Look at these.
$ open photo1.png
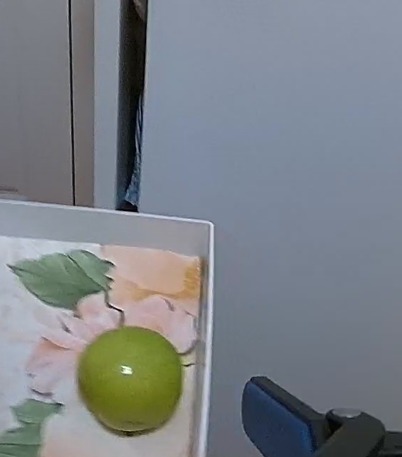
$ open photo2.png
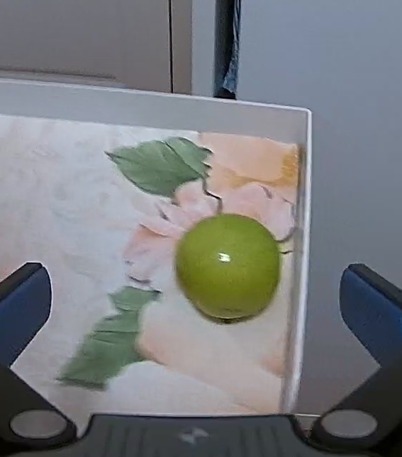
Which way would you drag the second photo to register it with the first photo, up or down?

down

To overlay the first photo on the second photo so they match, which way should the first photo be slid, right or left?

right

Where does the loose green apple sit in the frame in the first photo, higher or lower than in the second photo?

lower

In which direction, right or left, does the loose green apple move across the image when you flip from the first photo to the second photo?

right

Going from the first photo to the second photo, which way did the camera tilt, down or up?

down

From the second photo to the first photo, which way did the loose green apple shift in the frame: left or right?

left

